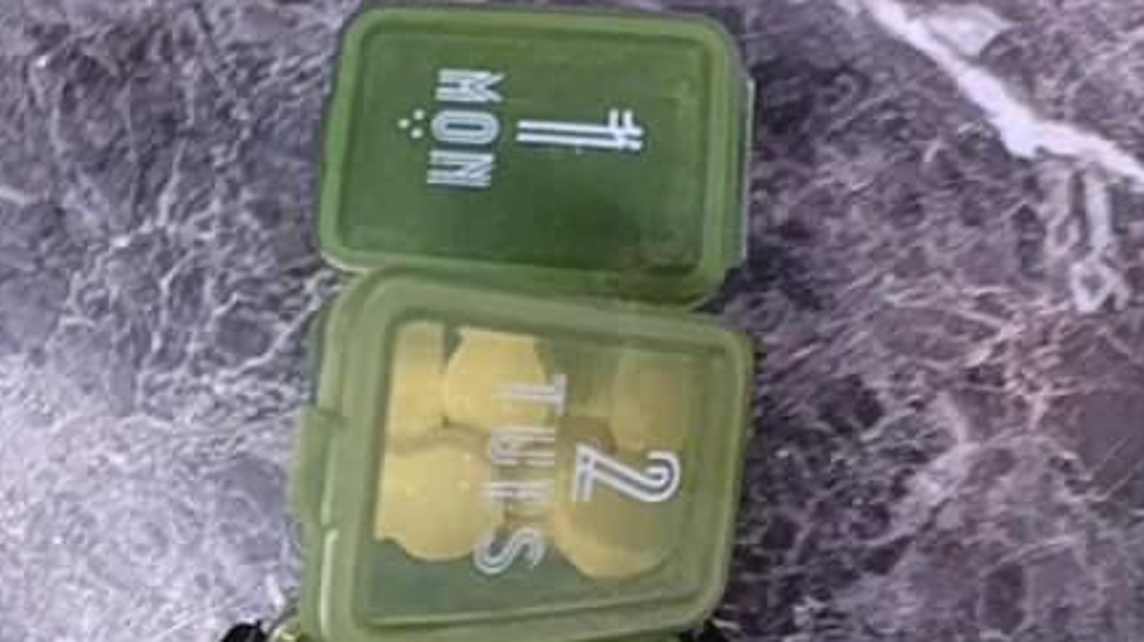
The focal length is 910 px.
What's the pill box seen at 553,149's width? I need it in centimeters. ~2.7 cm
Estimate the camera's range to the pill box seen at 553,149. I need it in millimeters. ~84 mm
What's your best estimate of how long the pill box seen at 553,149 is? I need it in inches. ~1.6 in
